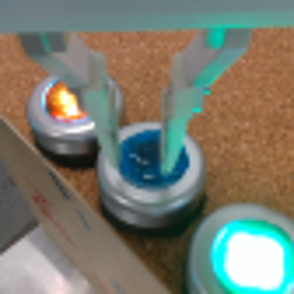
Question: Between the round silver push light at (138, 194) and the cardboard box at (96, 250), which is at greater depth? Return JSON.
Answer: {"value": "cardboard box"}

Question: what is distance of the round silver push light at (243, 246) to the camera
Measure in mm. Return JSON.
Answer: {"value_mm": 189}

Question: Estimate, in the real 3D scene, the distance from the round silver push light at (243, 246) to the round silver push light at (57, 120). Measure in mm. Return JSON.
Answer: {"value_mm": 141}

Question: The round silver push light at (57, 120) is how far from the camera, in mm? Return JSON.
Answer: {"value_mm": 246}

